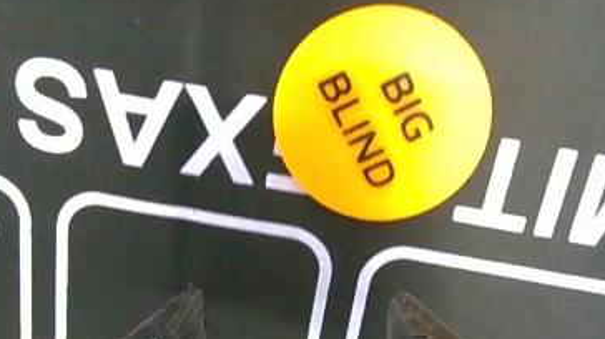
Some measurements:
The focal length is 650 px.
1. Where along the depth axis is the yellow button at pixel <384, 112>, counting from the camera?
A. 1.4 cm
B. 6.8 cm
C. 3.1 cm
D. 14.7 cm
D.
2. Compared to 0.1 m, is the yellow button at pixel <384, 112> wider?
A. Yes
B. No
B.
